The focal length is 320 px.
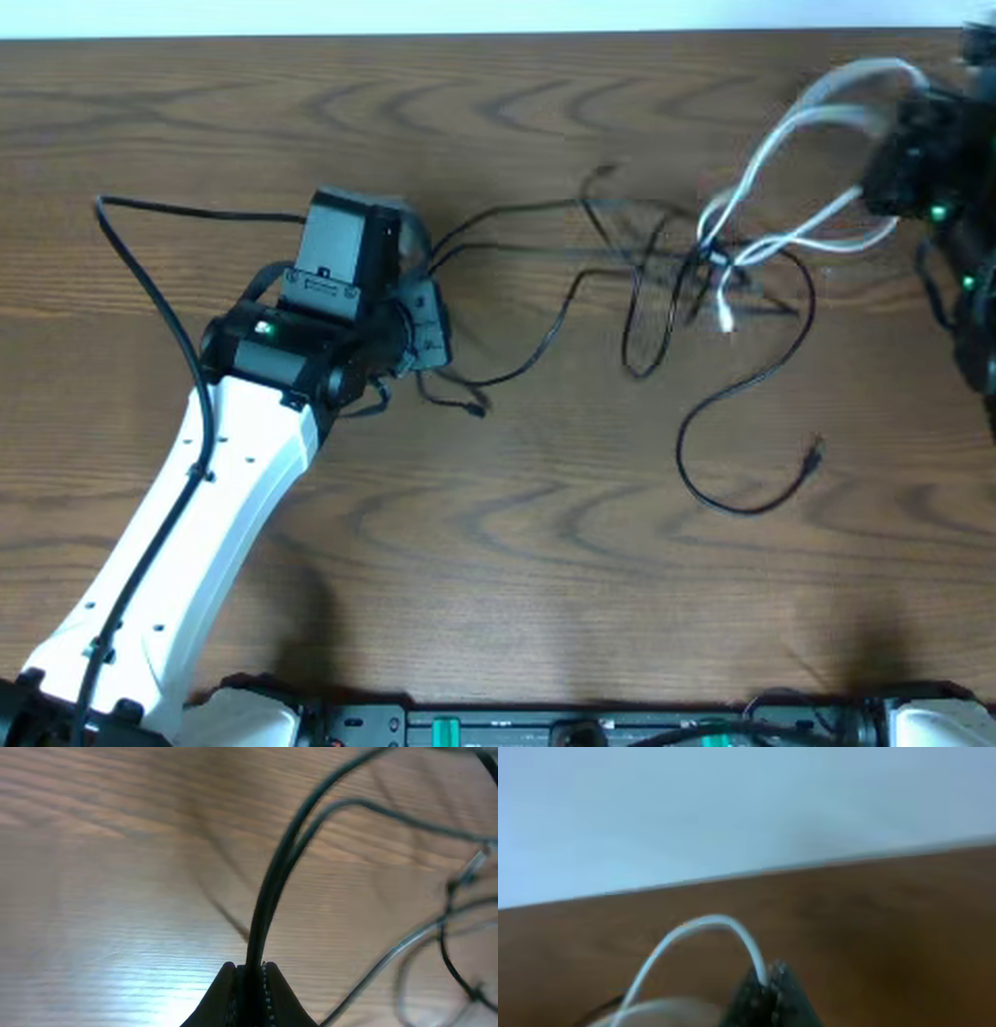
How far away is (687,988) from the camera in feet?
1.518

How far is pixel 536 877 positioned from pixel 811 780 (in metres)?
0.492

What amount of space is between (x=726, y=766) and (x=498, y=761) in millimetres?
282

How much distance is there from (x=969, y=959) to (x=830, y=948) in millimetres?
181

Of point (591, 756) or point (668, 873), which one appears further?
point (668, 873)

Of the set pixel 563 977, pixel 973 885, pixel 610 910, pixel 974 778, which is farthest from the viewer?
pixel 610 910

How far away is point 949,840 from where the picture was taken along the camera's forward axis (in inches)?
20.21

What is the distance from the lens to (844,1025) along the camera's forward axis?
0.389 m

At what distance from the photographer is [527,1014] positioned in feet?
1.582

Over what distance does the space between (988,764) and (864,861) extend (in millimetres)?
216

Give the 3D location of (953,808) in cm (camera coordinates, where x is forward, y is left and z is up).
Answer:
(46.3, -31.2, 11.9)

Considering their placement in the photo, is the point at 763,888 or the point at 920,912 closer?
the point at 920,912

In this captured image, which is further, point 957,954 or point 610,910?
point 610,910

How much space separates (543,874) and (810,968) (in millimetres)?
473

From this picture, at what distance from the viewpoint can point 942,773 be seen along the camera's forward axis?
0.419m

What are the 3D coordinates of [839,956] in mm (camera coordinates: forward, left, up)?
(443, -130, -98)

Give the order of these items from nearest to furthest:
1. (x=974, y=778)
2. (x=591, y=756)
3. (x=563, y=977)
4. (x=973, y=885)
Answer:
(x=591, y=756) → (x=974, y=778) → (x=973, y=885) → (x=563, y=977)

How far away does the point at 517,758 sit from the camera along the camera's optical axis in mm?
397

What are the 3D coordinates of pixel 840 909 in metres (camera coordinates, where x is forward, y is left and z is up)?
(0.490, -0.146, -0.034)

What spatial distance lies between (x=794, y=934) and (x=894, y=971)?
0.475 feet

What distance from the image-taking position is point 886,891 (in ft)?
1.618

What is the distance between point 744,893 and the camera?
1.781 feet

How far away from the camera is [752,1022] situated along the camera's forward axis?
0.072 m
